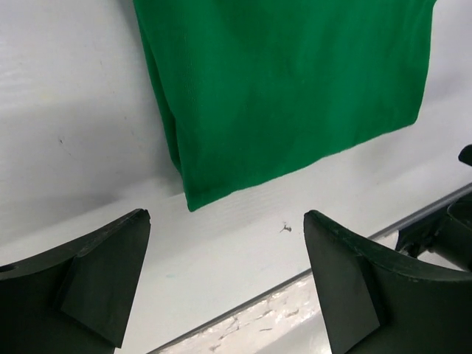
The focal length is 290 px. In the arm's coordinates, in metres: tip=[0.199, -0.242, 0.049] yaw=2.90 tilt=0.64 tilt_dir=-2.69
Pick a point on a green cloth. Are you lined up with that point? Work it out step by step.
Green cloth: pixel (269, 86)
Going straight down, the gripper lands at: (206, 191)
Error right in the picture ~ 0.041 m
Error up in the picture ~ 0.056 m
Picture right, in the arm's axes = (cos(yaw), sin(yaw)) = (cos(2.90), sin(2.90)) = (-0.971, 0.239)
Picture up, in the arm's axes = (-sin(yaw), cos(yaw)) = (-0.239, -0.971)
Move = error right * picture right + error up * picture up = 0.041 * (-0.971, 0.239) + 0.056 * (-0.239, -0.971) = (-0.053, -0.045) m
Target = tip + move = (0.199, -0.242) + (-0.053, -0.045) = (0.146, -0.287) m
Distance to move = sqrt((-0.053)**2 + (-0.045)**2) = 0.070 m
Lined up (within 0.02 m)? 0.070 >= 0.02, so no
